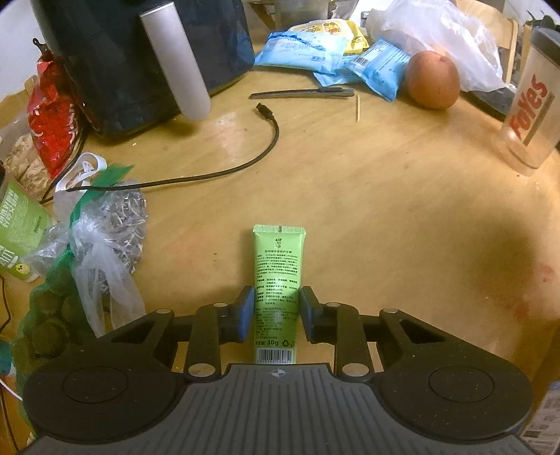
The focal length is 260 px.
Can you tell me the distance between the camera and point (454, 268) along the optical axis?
0.554 feet

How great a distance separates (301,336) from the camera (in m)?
0.155

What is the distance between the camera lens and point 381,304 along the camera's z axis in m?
0.165

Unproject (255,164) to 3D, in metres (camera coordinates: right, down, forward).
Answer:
(-0.021, -0.064, 0.237)

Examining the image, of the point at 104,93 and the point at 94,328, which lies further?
the point at 104,93

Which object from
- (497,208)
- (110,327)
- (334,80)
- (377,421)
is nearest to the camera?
(377,421)

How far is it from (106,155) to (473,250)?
0.425 m

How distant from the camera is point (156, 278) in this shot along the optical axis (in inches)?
7.53

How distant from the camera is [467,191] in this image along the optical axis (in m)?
0.200

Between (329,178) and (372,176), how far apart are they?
0.039 metres

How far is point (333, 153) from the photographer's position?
0.235 meters

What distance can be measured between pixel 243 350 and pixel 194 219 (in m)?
0.117

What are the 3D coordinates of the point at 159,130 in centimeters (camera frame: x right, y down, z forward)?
(-14.9, -13.0, 28.8)

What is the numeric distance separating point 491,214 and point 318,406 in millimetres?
245

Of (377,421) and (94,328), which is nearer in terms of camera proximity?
(377,421)

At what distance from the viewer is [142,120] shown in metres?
0.273

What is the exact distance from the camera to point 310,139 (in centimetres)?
24.7

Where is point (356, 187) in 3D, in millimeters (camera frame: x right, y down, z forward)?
(68, -39, 213)

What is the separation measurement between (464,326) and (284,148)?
22.3 cm

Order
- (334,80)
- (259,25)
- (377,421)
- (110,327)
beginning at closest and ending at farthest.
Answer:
1. (377,421)
2. (110,327)
3. (334,80)
4. (259,25)

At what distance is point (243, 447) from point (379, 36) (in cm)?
46.8

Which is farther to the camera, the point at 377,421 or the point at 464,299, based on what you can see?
the point at 464,299

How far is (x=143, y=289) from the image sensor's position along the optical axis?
0.615ft
